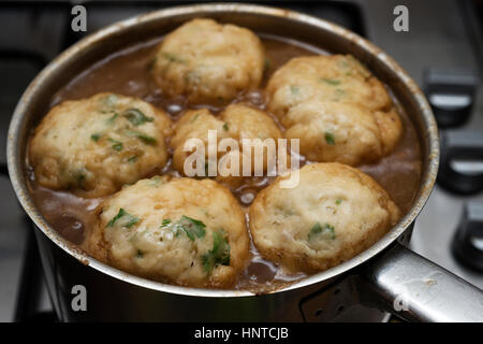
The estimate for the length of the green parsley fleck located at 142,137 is 0.016 m.
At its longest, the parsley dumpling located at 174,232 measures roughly 0.068 m.
